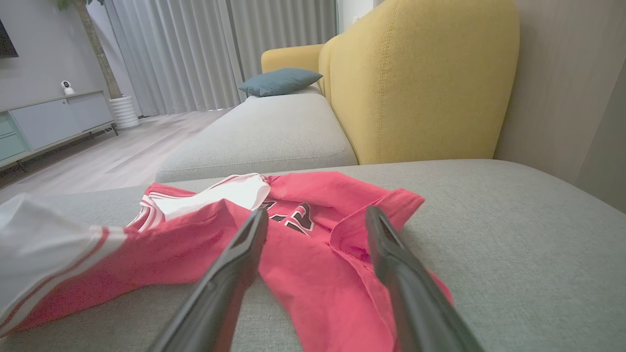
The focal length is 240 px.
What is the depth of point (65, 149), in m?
2.362
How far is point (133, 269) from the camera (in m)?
0.214
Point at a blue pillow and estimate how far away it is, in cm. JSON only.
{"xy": [279, 82], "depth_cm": 158.1}
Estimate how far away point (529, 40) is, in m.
0.457
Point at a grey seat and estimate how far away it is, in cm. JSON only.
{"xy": [518, 238], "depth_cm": 23.9}
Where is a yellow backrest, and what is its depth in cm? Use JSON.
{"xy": [418, 65], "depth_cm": 46.1}
